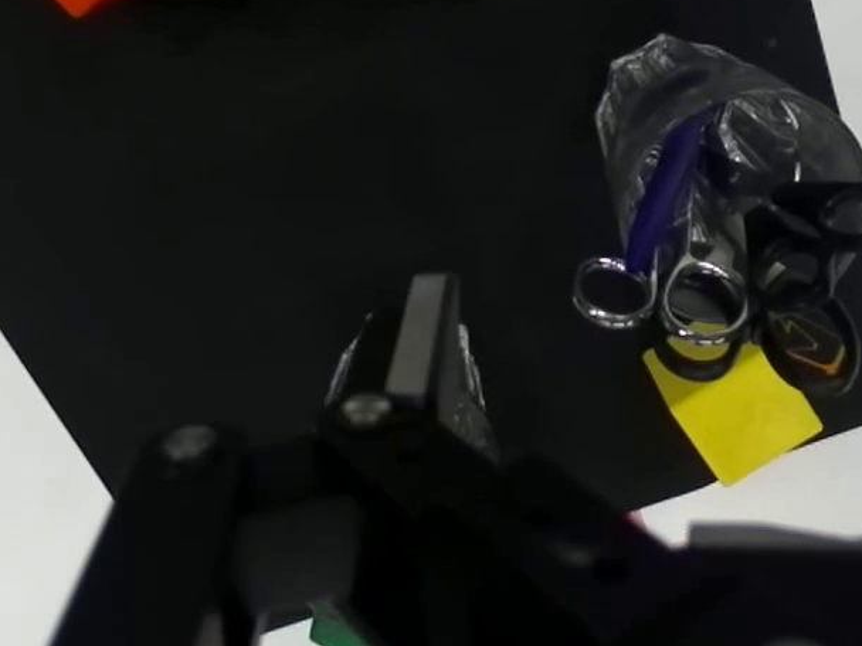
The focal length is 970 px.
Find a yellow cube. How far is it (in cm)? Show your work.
Location: (749, 422)
Edges: (680, 427), (770, 367)
Apparent size = sqrt((770 - 680)^2 + (427 - 367)^2) = 108 px
Physical size: about 4.5 cm
Depth = focal length * physical size / apparent size = 970 * 4.5 / 108 = 40.4 cm
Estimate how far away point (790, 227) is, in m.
0.298
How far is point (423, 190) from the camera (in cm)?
41.2
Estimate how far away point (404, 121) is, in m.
0.400
